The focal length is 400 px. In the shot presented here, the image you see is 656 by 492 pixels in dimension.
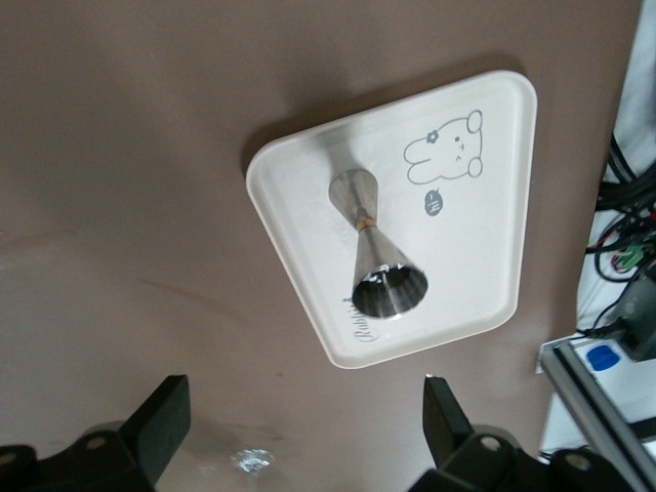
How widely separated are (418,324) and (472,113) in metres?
0.25

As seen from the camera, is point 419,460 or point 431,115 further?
point 419,460

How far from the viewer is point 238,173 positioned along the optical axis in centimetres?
29.9

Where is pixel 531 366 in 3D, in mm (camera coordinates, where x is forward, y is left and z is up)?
(577, -293, -170)

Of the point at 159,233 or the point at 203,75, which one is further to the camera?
the point at 159,233

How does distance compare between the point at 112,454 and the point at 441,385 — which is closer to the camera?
the point at 112,454

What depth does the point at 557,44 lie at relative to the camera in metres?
0.27

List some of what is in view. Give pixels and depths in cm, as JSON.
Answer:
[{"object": "steel jigger", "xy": [373, 255], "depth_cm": 23.4}, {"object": "small glitter", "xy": [251, 462], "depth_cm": 63.7}]

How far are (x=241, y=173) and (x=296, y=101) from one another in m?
0.07

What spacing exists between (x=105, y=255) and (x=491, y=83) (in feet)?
1.08

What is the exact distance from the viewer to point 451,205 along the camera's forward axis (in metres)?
0.35

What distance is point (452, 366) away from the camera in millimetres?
539

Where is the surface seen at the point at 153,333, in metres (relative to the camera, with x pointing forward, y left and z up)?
(0.402, 0.181, -0.085)

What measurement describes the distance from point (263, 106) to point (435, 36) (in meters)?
0.12

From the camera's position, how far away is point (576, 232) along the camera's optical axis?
1.311ft

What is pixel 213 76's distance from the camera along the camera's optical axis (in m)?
0.25

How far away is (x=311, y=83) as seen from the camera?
264mm

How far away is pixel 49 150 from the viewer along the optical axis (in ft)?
0.87
